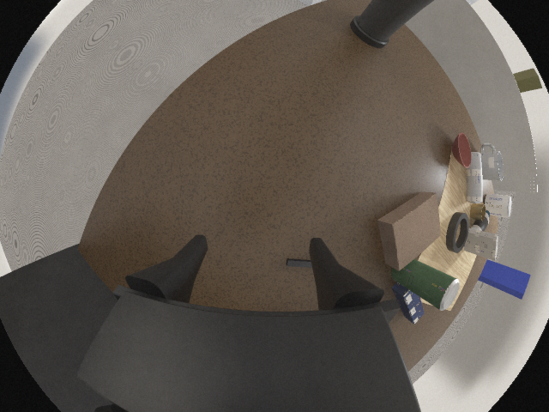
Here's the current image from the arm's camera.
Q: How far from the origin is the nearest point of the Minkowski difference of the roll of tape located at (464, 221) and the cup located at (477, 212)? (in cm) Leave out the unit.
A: 6
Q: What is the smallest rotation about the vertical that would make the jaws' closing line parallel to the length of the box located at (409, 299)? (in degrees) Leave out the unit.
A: 51
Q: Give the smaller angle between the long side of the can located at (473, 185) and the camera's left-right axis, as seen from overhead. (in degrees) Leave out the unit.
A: 85
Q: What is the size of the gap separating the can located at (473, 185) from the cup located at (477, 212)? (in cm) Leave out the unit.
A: 2
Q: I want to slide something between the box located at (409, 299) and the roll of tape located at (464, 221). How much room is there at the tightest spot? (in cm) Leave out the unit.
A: 16
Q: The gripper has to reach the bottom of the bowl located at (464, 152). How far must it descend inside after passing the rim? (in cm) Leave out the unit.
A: 3
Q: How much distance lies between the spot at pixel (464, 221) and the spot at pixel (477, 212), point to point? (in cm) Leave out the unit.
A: 8
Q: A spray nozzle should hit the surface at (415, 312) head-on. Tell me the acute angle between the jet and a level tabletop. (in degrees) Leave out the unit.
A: 89
